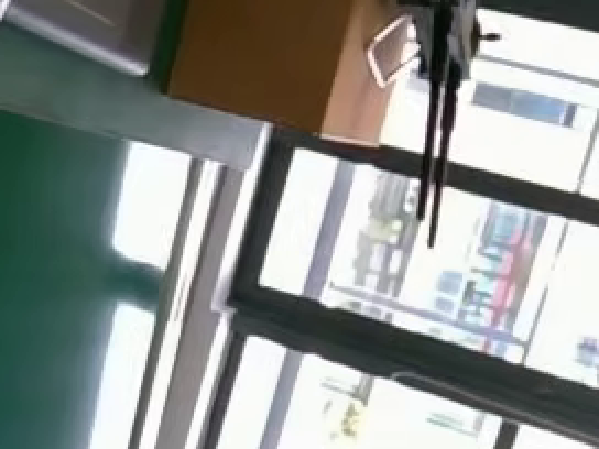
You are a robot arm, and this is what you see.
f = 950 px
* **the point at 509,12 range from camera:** 10.8 ft.
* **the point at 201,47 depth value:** 2.2 ft.
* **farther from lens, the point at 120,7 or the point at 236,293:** The point at 236,293.
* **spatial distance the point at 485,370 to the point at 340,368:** 1.6 ft.
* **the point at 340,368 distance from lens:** 10.9 ft.
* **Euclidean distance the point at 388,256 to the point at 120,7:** 9.3 ft.
